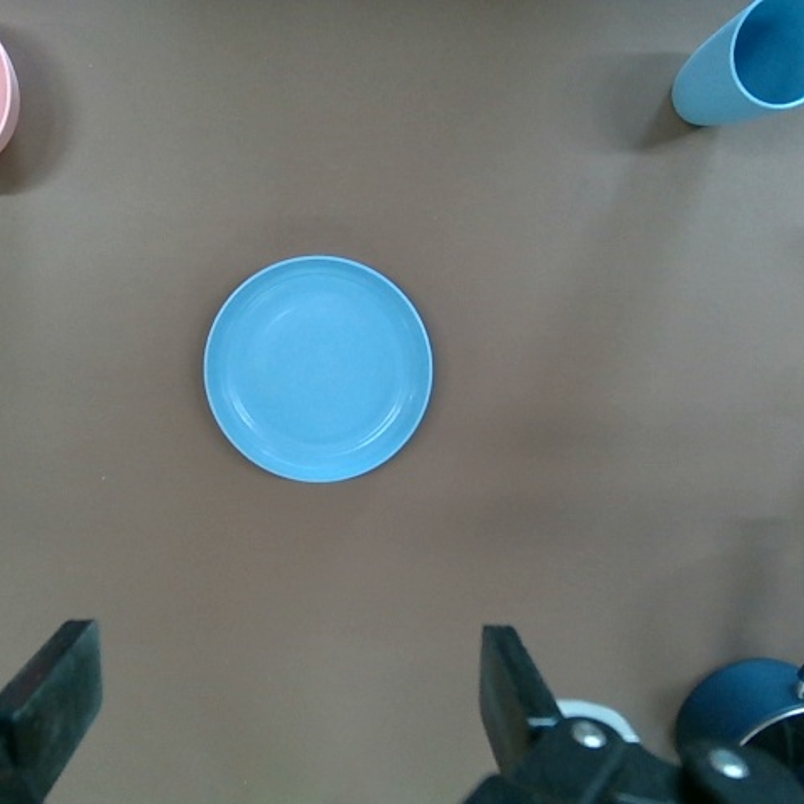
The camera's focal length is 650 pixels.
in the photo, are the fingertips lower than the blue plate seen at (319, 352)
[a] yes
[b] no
[a] yes
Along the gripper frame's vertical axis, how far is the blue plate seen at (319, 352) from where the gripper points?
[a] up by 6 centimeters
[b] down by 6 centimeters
[a] up by 6 centimeters
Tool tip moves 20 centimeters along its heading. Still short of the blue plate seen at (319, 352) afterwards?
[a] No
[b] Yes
[b] Yes
